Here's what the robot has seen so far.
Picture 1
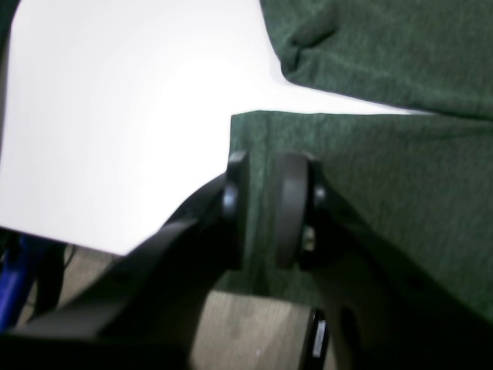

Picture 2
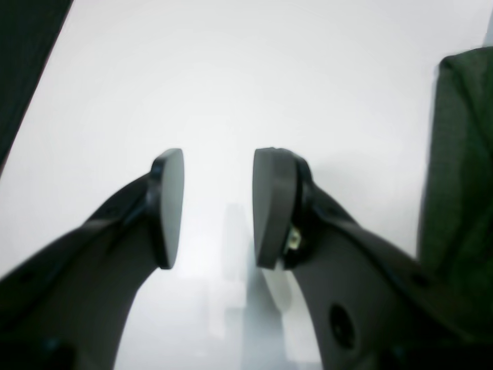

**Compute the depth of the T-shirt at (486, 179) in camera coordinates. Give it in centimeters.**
About 16.1 cm.

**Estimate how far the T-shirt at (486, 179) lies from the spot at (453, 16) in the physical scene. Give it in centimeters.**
About 11.0 cm.

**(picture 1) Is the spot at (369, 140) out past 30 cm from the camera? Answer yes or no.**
No.

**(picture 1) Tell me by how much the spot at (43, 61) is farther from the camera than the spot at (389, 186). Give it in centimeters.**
About 3.0 cm.

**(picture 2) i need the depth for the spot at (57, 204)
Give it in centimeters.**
About 20.7 cm.

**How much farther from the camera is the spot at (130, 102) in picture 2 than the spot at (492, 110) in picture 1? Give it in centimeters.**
7.7 cm.

